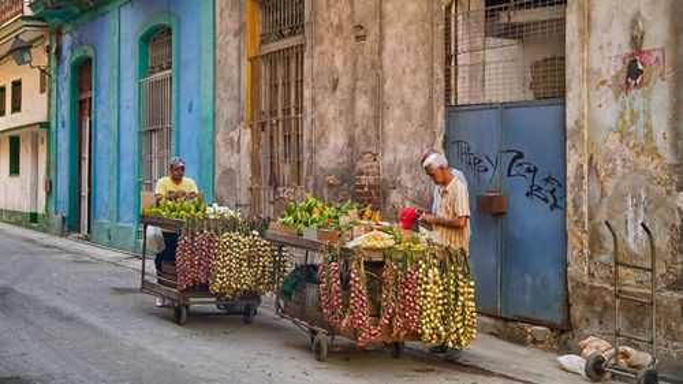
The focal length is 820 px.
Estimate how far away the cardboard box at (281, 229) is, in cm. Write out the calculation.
Edge pixels: (268, 225), (298, 233)
Physical size ≈ 29.0 cm
Size in the image = √((298 − 268)² + (233 − 225)²) = 31 px
Depth = focal length × physical size ÷ size in the image = 820 × 29.0 ÷ 31 = 767.1 cm
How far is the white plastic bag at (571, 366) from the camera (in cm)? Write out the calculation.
Edge pixels: (556, 359), (584, 367)
Physical size ≈ 25.3 cm
Size in the image = √((584 − 556)² + (367 − 359)²) = 29 px
Depth = focal length × physical size ÷ size in the image = 820 × 25.3 ÷ 29 = 715.4 cm
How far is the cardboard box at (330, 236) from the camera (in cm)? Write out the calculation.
Edge pixels: (317, 235), (339, 237)
Physical size ≈ 18.9 cm
Size in the image = √((339 − 317)² + (237 − 235)²) = 22 px
Depth = focal length × physical size ÷ size in the image = 820 × 18.9 ÷ 22 = 704.5 cm
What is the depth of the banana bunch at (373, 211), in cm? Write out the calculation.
Edge pixels: (361, 215), (382, 215)
Physical size ≈ 19.9 cm
Size in the image = 382 − 361 = 21 px
Depth = focal length × physical size ÷ size in the image = 820 × 19.9 ÷ 21 = 777.0 cm
